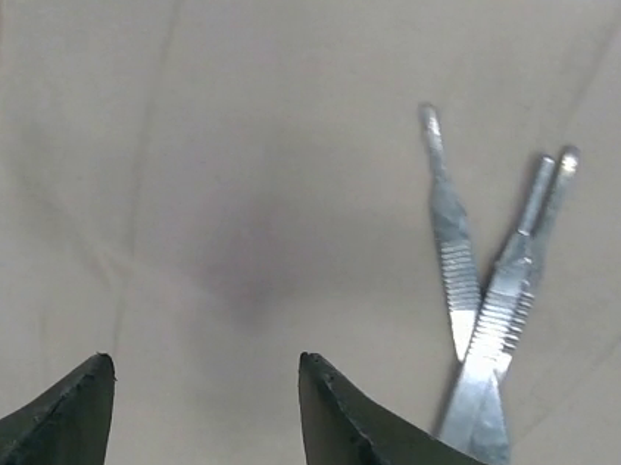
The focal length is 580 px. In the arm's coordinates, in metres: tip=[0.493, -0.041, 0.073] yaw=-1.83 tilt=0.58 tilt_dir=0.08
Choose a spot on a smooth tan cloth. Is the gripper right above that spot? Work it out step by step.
Smooth tan cloth: pixel (192, 178)
Spot straight below the gripper: (245, 294)
Offset right in the image ≈ -0.019 m
Offset up in the image ≈ 0.040 m
Image right, in the arm's axes = (cos(yaw), sin(yaw)) = (cos(-1.83), sin(-1.83)) = (-0.256, -0.967)
Image up, in the arm's axes = (-sin(yaw), cos(yaw)) = (0.967, -0.256)
Move = offset right × image right + offset up × image up = -0.019 × (-0.256, -0.967) + 0.040 × (0.967, -0.256) = (0.044, 0.008) m
New position = tip + move = (0.493, -0.041) + (0.044, 0.008) = (0.537, -0.033) m
Distance to move = √(0.044² + 0.008²) = 0.045 m
Lined up (within 0.02 m)? 0.045 ≥ 0.02, so no
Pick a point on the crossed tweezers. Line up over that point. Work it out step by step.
Crossed tweezers: pixel (489, 322)
Spot straight below the gripper: (245, 294)
Offset right in the image ≈ 0.080 m
Offset up in the image ≈ -0.002 m
Image right, in the arm's axes = (cos(yaw), sin(yaw)) = (cos(-1.83), sin(-1.83)) = (-0.256, -0.967)
Image up, in the arm's axes = (-sin(yaw), cos(yaw)) = (0.967, -0.256)
Move = offset right × image right + offset up × image up = 0.080 × (-0.256, -0.967) + (-0.002) × (0.967, -0.256) = (-0.022, -0.077) m
New position = tip + move = (0.493, -0.041) + (-0.022, -0.077) = (0.471, -0.118) m
Distance to move = √((-0.022)² + (-0.077)²) = 0.080 m
Already lined up (within 0.02 m)? 0.080 ≥ 0.02, so no
